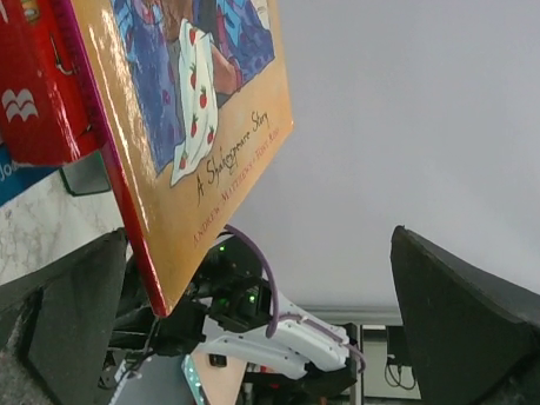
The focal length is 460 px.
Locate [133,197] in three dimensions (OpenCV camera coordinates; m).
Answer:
(-0.033, -0.001, 0.112)

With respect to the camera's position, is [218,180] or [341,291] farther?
[341,291]

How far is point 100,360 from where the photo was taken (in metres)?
0.122

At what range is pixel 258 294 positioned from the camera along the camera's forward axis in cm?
61.5

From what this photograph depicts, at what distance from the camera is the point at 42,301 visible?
0.295 ft

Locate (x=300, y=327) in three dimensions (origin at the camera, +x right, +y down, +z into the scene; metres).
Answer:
(0.045, 0.187, 0.702)

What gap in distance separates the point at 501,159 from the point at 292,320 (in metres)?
0.483

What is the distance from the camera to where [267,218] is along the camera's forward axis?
3.319 feet

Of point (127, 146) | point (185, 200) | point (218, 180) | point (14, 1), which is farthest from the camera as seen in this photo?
point (218, 180)

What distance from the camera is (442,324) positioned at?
0.101 meters

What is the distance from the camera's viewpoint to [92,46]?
9.4 cm

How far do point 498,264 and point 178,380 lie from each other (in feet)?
2.368

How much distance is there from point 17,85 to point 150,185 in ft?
0.130

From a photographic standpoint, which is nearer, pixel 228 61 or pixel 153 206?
pixel 153 206

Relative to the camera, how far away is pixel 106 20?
9.8 centimetres

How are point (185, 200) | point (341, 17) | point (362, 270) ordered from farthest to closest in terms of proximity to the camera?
point (362, 270), point (341, 17), point (185, 200)

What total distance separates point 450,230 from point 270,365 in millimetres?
444

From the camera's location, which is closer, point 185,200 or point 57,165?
point 57,165

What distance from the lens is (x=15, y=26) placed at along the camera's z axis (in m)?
0.083

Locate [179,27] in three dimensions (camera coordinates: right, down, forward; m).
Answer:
(-0.026, -0.050, 0.128)

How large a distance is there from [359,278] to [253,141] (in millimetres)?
899

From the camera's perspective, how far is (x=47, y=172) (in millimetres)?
107

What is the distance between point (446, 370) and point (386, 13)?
29.80 inches
